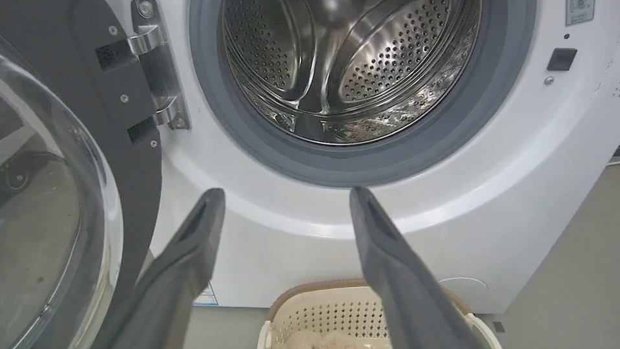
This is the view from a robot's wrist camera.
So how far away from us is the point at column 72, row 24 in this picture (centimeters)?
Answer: About 22.3cm from the camera.
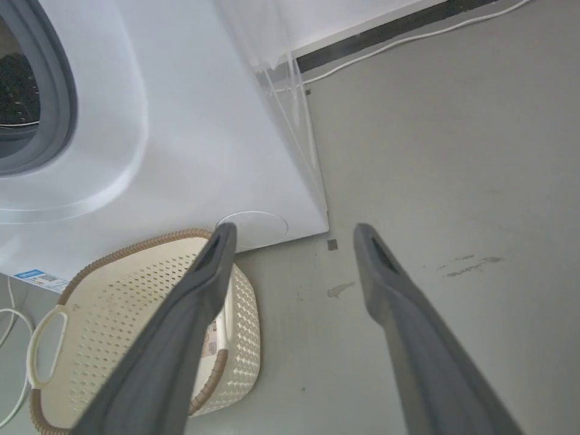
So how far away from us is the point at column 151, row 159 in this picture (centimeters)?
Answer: About 32.8cm from the camera.
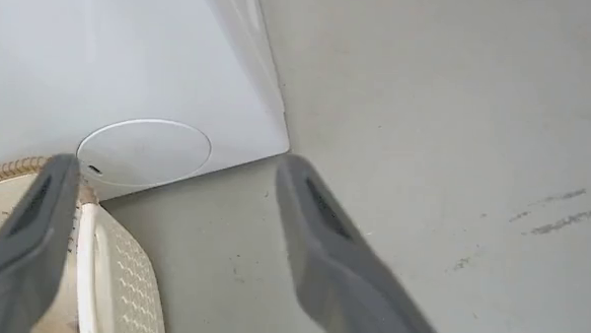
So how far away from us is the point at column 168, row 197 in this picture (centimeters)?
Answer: About 48.1cm from the camera.
